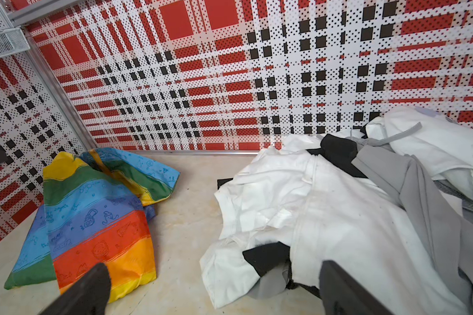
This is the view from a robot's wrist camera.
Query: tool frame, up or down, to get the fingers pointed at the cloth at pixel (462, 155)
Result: Down.
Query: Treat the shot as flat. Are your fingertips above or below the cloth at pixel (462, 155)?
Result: Below.
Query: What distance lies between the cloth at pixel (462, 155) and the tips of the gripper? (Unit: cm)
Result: ~44.4cm.
